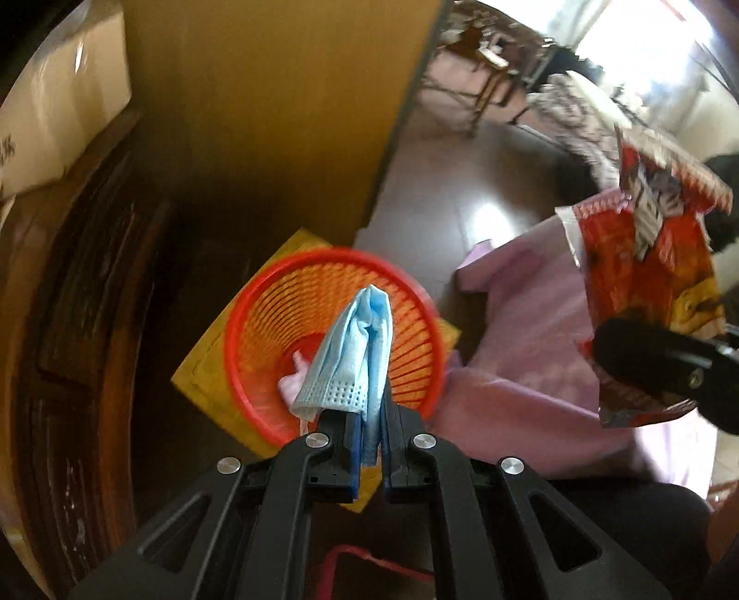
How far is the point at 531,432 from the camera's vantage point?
22.4 centimetres

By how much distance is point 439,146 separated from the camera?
1.023 meters

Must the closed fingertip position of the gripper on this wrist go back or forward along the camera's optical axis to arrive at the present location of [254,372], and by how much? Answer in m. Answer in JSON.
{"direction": "forward", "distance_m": 0.167}

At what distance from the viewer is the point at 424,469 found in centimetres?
7.0

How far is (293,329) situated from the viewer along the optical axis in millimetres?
386

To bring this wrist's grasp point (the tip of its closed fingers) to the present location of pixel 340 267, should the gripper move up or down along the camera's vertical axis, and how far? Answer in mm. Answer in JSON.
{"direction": "up", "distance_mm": 87}

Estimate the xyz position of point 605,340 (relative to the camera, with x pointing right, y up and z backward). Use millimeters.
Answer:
(79, -9, -72)

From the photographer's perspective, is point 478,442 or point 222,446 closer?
point 478,442

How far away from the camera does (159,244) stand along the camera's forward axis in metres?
0.390

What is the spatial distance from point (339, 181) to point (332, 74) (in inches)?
8.44

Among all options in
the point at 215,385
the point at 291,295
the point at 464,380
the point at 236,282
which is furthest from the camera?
the point at 236,282

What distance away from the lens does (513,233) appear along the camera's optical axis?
0.911 m

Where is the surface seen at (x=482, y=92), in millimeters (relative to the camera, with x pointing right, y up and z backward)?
(588, 1171, -1068)

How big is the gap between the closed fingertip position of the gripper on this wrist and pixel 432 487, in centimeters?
6.9

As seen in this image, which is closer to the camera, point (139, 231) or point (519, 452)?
point (519, 452)

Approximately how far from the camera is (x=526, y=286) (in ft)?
1.917

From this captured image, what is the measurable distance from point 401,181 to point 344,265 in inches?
27.63

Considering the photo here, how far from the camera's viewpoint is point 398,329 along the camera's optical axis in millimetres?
336

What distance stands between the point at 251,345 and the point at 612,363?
31.1 centimetres

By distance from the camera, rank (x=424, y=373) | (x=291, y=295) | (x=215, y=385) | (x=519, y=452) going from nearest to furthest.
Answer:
(x=519, y=452)
(x=424, y=373)
(x=291, y=295)
(x=215, y=385)

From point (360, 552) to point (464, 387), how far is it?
421mm

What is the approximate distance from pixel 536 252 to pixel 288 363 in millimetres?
563

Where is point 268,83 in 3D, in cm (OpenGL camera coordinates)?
(-14.5, 32.7, -28.4)

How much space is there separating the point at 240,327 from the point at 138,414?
1.553ft

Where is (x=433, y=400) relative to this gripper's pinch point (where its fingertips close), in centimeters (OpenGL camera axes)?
(6.1, -4.8, -12.9)

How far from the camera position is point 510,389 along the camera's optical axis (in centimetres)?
29.7

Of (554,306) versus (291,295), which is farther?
(554,306)
